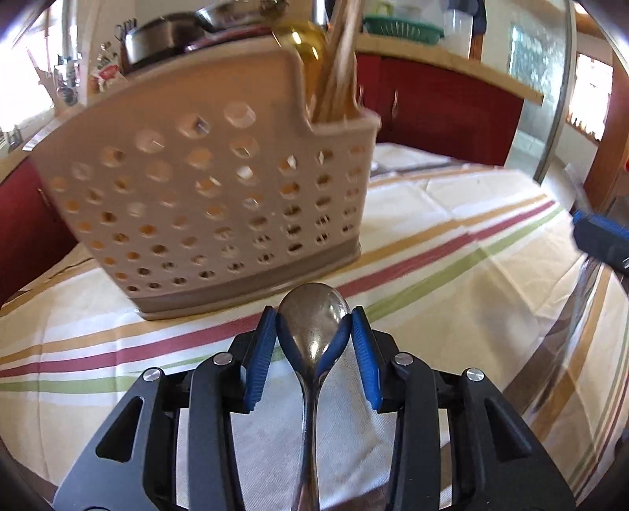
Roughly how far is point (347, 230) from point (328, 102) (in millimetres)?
85

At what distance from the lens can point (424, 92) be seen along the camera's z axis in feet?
1.348

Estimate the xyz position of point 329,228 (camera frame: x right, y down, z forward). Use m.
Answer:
(0.009, -0.016, 0.149)

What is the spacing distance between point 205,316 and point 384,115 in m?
0.533

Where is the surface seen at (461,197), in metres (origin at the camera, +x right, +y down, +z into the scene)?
(0.177, -0.067, 0.249)

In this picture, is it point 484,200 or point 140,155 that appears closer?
point 140,155

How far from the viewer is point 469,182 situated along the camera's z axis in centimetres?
28.0

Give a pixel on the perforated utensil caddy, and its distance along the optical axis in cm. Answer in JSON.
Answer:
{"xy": [220, 204], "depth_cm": 10.5}

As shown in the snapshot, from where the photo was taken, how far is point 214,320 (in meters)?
0.148

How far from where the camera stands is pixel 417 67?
36.8cm

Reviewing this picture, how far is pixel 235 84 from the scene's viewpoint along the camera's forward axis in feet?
0.225

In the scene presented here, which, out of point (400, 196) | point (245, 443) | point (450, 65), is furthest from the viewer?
point (450, 65)

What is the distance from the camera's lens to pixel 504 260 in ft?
0.590

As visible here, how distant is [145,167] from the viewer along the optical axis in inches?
3.02

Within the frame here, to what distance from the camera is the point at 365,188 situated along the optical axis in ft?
0.470

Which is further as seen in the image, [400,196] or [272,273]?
[400,196]

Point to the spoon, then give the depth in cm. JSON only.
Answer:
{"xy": [314, 334], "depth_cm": 10.7}

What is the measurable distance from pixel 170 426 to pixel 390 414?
0.109m

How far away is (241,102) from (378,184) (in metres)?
0.210
